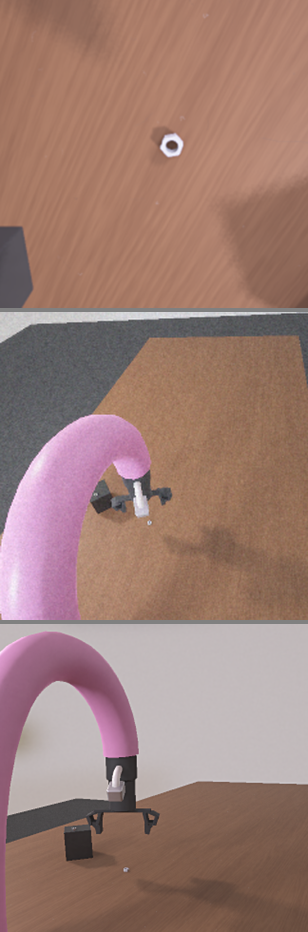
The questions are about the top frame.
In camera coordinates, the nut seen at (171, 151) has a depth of 6.7 in.
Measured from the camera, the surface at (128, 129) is 6.7 in away.
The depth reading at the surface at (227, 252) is 7.5 in.
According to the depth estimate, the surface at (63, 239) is 7.6 in from the camera.
